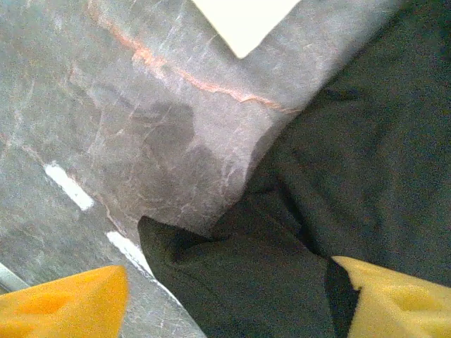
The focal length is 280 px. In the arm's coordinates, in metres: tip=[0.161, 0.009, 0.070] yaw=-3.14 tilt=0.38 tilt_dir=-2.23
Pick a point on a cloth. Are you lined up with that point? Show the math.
Cloth: at (351, 182)
Where the gripper would land: (199, 215)
Error right in the picture ≈ 0.093 m
Error up in the picture ≈ 0.013 m
Picture right, in the arm's axes = (cos(yaw), sin(yaw)) = (cos(-3.14), sin(-3.14)) = (-1.000, -0.002)
Picture up, in the arm's axes = (-sin(yaw), cos(yaw)) = (0.002, -1.000)
Move = error right * picture right + error up * picture up = 0.093 * (-1.000, -0.002) + 0.013 * (0.002, -1.000) = (-0.093, -0.013) m
New position = tip + move = (0.161, 0.009) + (-0.093, -0.013) = (0.068, -0.004) m
Distance to move = sqrt((-0.093)^2 + (-0.013)^2) = 0.094 m
Lined up (within 0.02 m)? 0.094 >= 0.02, so no
